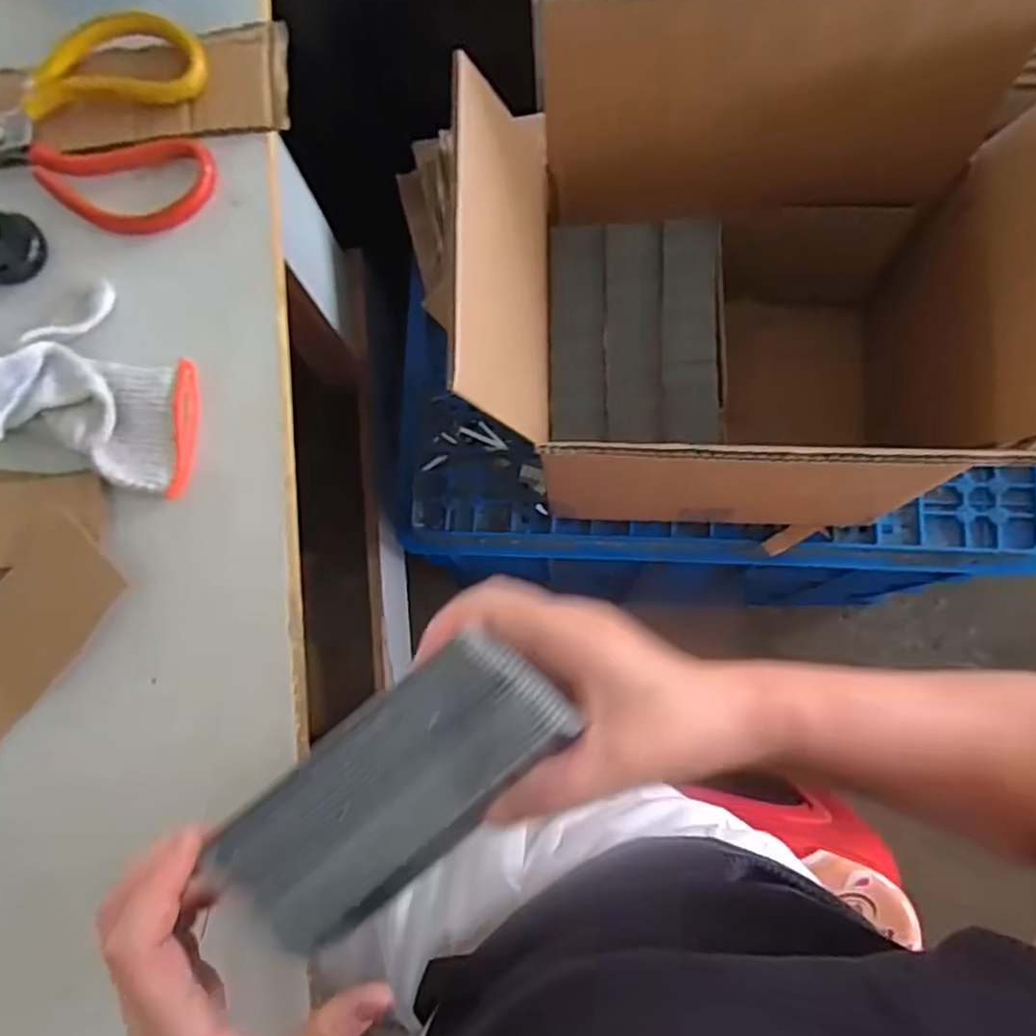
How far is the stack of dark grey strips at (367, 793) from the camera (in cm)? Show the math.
Opposite edges: (249, 911), (535, 668)
Actual size: about 13.5 cm
Size in the image = sqrt((535 - 249)^2 + (911 - 668)^2) = 375 px
Focal length: about 700 px
Distance from the camera = focal length * actual size / size in the image = 700 * 13.5 / 375 = 25.2 cm
